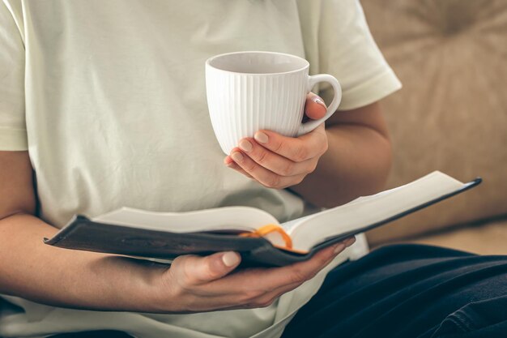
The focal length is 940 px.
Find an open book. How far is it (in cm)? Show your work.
Position in the image: (249, 226)
Opposite edges: (48, 242), (479, 181)
Apparent span = √((479 − 48)² + (242 − 181)²) = 435 px
Physical span ≈ 36.0 cm
Depth = focal length × physical span / apparent span = 940 × 36.0 / 435 = 77.8 cm
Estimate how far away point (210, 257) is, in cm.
79.6
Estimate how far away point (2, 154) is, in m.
0.937
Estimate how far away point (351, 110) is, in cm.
112.4
